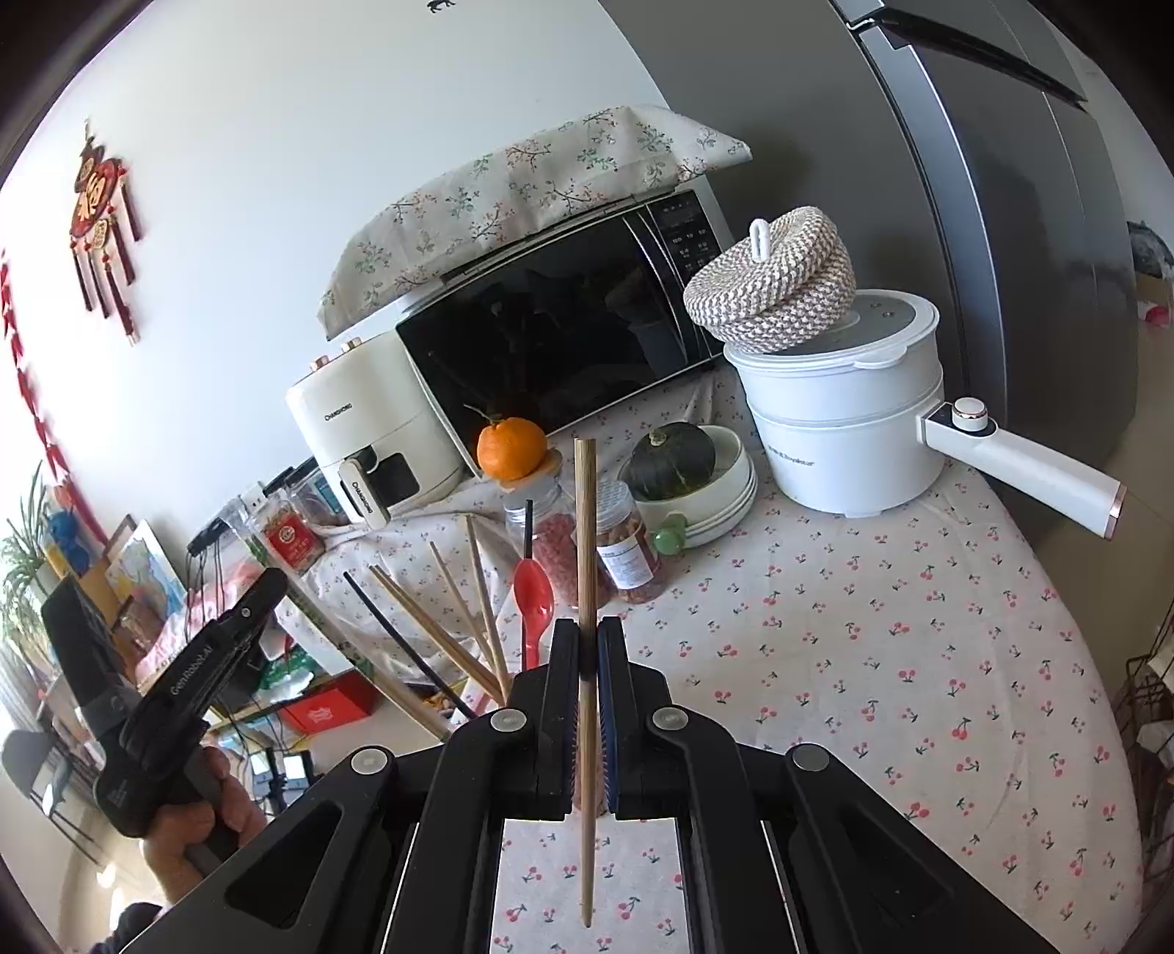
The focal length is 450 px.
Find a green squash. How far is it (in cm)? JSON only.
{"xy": [674, 459], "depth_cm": 47.1}
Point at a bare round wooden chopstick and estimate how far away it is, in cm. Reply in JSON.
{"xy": [454, 650], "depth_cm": 31.0}
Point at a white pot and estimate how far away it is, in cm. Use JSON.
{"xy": [853, 419], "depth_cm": 33.8}
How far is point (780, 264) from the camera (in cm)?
29.6
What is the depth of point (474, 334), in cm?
54.3
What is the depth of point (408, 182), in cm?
66.3
